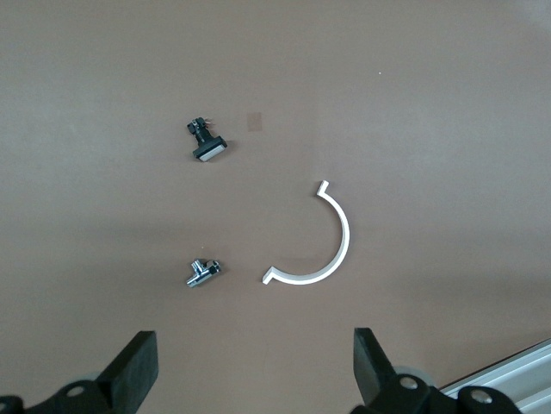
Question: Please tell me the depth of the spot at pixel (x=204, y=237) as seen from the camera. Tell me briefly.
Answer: That's 22 inches.

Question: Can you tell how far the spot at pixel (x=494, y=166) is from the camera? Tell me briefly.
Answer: 21 inches.

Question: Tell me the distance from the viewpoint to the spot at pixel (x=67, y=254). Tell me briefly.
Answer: Approximately 22 inches.

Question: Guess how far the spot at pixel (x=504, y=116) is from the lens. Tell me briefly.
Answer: About 21 inches from the camera.

